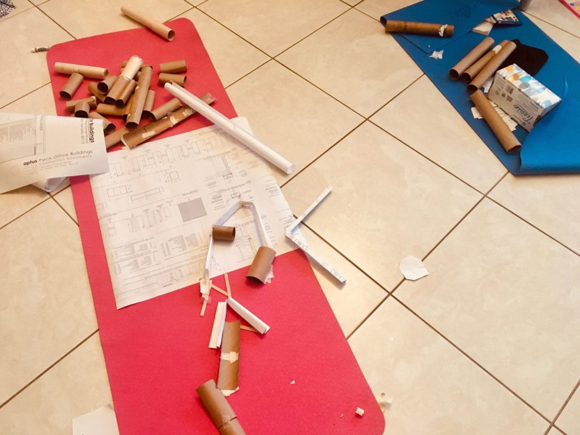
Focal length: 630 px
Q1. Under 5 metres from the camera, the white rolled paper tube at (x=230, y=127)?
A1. Yes.

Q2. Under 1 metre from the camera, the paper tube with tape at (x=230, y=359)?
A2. No.

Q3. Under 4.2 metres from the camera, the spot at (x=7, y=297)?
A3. Yes.

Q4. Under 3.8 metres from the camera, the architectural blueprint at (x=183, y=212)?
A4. Yes.

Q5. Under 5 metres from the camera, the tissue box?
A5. Yes.

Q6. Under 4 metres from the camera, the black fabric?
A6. Yes.

